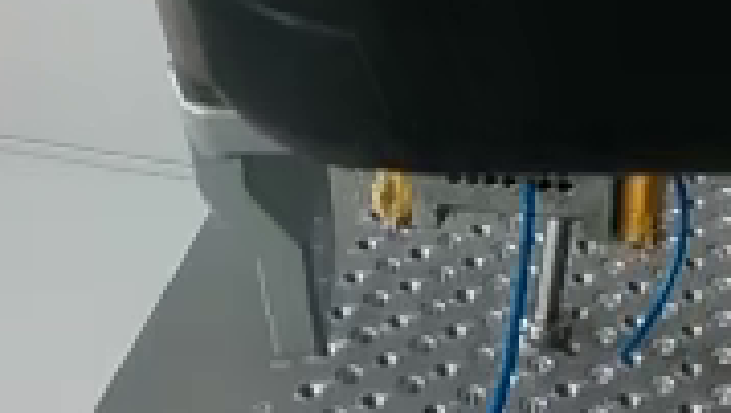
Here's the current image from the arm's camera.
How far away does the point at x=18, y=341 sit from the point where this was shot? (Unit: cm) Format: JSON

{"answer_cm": 145.8}

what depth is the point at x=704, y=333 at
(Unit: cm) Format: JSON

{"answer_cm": 42.2}

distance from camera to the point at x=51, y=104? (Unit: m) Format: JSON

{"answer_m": 1.699}

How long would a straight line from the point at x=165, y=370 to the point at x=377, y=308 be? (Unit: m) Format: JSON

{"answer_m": 0.075}

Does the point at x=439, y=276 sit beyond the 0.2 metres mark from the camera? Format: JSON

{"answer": true}

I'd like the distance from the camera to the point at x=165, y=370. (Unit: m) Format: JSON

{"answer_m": 0.401}

